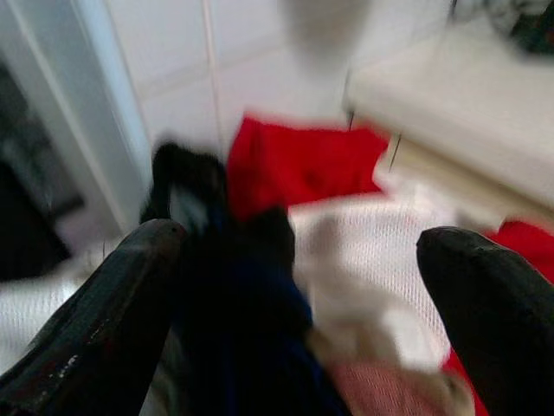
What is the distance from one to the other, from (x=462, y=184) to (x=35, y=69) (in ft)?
1.291

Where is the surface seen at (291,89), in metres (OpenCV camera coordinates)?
(0.016, -0.102, 0.310)

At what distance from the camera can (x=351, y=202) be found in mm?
216

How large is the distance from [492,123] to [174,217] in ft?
1.029

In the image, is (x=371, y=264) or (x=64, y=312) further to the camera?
(x=371, y=264)

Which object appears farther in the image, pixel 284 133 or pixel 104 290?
pixel 284 133

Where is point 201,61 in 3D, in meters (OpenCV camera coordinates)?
(-0.048, -0.094, 0.228)

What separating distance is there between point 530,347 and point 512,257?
0.019m

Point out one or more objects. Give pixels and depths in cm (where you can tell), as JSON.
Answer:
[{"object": "dark garment", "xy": [235, 294]}, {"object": "red garment", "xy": [303, 165], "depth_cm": 22.3}]

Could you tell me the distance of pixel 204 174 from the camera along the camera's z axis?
0.161 metres

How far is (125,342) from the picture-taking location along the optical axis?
0.206 ft

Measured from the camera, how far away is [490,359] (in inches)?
2.79

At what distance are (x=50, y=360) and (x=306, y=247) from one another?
143 millimetres

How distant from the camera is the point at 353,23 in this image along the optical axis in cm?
32.3

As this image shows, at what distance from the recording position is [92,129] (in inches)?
10.29

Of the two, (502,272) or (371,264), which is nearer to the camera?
(502,272)

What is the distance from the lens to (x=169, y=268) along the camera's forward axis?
0.083 meters

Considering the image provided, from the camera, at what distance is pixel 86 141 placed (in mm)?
297
